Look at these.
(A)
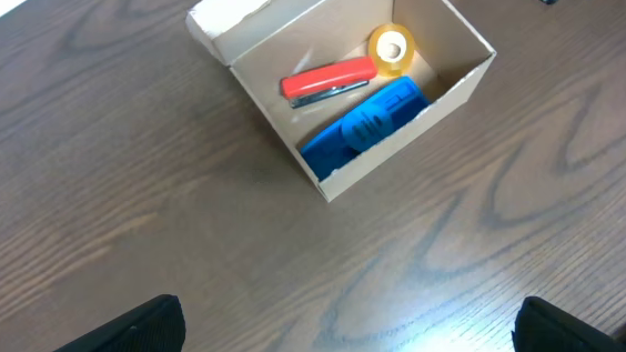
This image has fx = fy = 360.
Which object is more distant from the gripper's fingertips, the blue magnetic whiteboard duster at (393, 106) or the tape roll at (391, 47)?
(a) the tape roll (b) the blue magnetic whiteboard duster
(a)
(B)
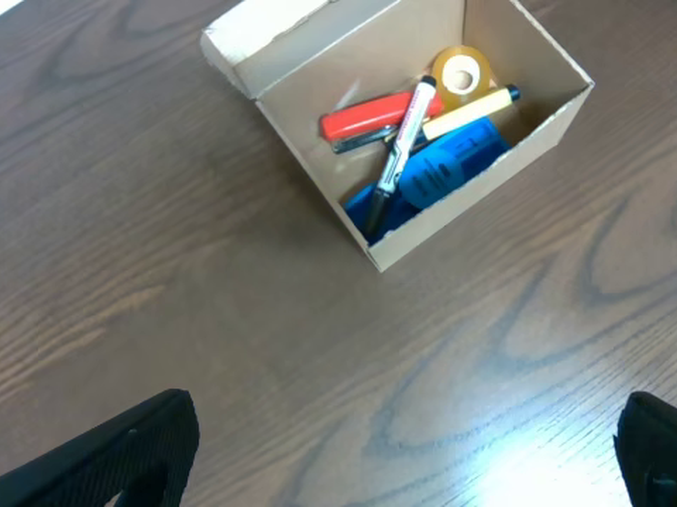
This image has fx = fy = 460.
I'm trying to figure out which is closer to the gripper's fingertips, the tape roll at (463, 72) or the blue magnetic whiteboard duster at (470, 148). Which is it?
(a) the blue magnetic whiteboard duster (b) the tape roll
(a)
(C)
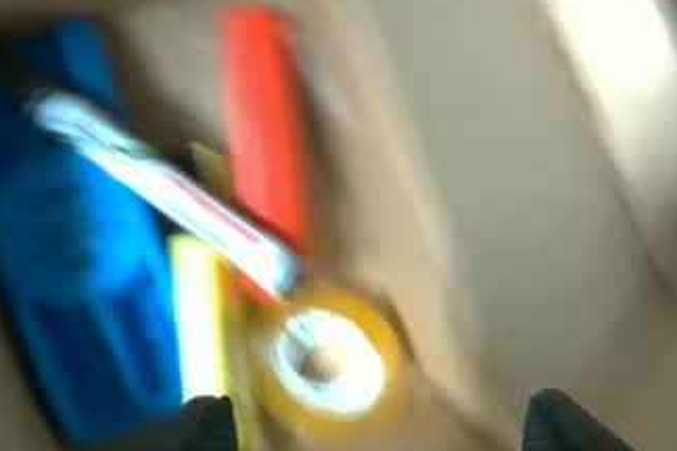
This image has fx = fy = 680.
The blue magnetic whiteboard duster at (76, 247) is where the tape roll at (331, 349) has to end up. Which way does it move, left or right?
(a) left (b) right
(a)
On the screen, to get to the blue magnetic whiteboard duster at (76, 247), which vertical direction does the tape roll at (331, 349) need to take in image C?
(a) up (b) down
(a)
